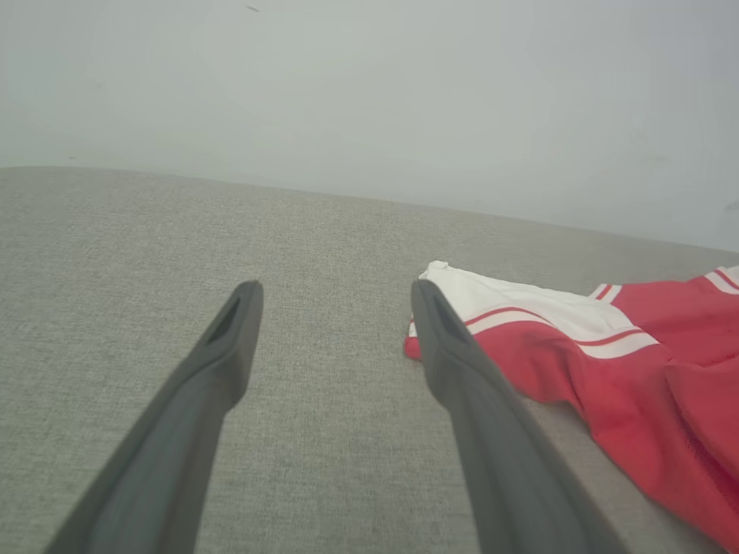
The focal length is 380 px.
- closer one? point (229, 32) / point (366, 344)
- Point (366, 344).
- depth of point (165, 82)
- Roughly 47.6 cm.
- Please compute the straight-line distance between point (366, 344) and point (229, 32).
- Roughly 44.6 cm.
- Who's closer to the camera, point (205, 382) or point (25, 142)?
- Point (205, 382).
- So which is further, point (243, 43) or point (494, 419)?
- Point (243, 43).
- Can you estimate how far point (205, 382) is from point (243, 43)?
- Roughly 52.0 cm.
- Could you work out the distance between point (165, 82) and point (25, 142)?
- Roughly 23.8 cm.
